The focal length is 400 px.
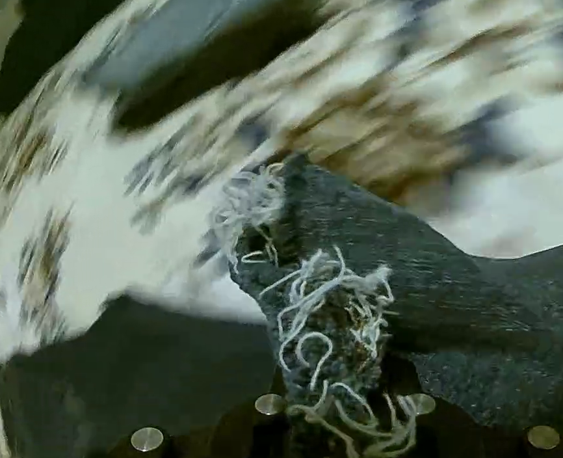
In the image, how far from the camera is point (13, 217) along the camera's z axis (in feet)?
1.772

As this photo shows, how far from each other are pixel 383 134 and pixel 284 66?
0.123 metres

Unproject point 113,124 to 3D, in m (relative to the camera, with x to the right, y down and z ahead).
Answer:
(-0.210, -0.125, 0.446)

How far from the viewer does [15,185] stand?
59.2 centimetres

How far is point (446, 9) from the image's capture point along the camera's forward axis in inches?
9.41

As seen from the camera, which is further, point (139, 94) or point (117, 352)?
point (139, 94)

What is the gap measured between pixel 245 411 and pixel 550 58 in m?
0.244

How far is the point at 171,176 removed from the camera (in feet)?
1.101

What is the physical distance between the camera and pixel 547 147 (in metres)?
0.173

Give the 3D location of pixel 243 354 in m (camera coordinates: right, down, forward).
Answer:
(-0.024, 0.075, 0.229)

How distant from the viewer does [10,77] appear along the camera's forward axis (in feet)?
3.222

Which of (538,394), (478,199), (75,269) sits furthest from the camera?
(75,269)

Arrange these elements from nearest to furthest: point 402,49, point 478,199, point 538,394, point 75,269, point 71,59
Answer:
point 538,394
point 478,199
point 402,49
point 75,269
point 71,59

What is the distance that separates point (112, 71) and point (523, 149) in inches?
15.88

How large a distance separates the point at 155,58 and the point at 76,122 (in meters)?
0.241

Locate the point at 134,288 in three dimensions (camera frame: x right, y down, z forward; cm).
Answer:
(-12.2, 4.9, 31.0)

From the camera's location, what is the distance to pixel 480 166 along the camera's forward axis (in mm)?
193

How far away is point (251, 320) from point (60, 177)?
39.5 cm

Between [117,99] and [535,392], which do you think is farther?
[117,99]

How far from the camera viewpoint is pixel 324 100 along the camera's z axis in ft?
0.888

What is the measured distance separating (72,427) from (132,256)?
0.561 ft

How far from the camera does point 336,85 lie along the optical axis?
0.883 ft

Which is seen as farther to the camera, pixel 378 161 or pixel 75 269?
pixel 75 269
